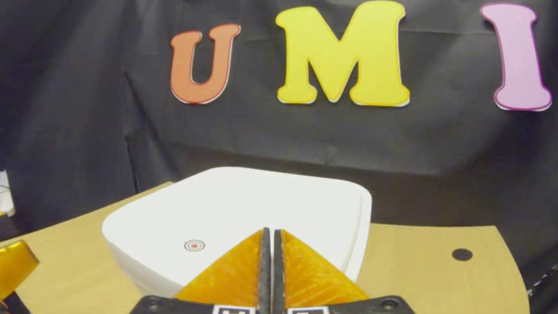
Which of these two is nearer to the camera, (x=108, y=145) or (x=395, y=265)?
(x=395, y=265)

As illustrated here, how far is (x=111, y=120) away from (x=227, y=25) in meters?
0.69

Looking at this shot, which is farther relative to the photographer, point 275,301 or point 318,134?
point 318,134

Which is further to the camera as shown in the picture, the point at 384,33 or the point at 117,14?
the point at 117,14

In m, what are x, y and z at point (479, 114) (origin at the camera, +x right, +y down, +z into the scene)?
(0.454, -0.092, 0.427)

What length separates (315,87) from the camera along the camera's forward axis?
2.026 ft

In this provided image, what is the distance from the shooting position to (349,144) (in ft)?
2.00

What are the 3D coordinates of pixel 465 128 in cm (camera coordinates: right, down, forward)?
(42.4, -5.9, 45.6)

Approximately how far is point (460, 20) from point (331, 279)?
0.64m

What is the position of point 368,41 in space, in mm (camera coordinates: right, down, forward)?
(220, -307, 518)

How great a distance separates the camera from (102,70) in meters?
0.84

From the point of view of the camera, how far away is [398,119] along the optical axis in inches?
21.06

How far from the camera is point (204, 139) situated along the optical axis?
0.82m

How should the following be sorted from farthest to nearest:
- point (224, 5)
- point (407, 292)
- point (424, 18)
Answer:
point (224, 5) > point (424, 18) > point (407, 292)

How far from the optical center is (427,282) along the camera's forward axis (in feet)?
1.27

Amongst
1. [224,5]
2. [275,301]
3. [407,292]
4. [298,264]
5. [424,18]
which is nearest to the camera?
[275,301]

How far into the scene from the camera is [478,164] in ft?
1.51

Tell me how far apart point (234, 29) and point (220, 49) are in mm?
88

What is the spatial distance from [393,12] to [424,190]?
498mm

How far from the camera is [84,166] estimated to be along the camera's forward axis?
86.4 centimetres

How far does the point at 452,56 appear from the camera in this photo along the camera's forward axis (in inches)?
16.85

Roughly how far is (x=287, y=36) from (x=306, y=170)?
42.0cm

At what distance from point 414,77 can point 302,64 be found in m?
0.29
